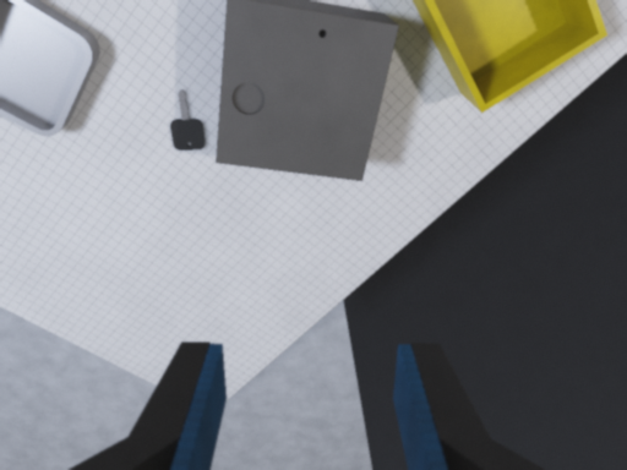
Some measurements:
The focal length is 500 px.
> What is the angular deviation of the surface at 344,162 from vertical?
90 degrees
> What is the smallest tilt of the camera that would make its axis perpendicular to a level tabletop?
32 degrees
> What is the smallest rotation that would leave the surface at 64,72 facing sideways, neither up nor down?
90 degrees
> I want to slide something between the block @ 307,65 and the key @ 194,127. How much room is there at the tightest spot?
1.6 centimetres
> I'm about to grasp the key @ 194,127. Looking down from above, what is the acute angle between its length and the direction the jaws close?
89 degrees
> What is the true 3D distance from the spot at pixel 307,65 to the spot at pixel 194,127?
12.8 centimetres
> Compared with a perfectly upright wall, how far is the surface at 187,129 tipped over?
90 degrees
